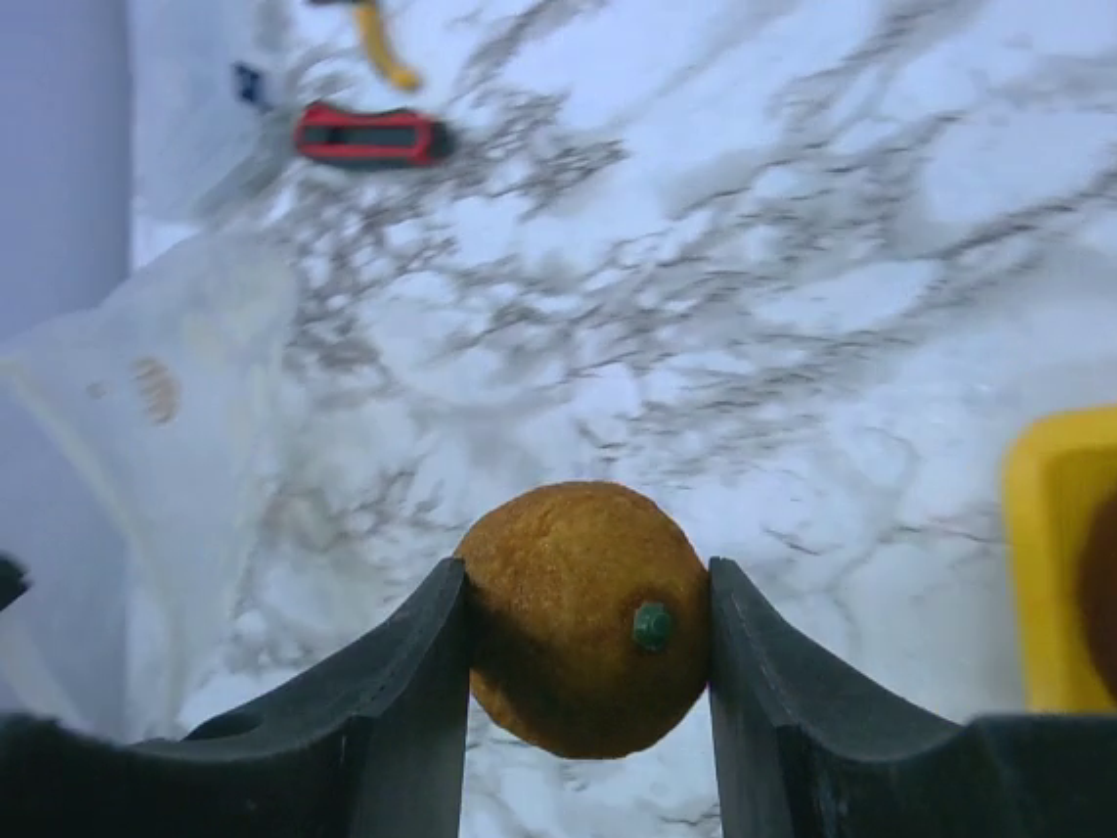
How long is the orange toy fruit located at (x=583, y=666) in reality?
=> approximately 4.7 cm
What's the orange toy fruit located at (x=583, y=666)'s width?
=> approximately 3.3 cm
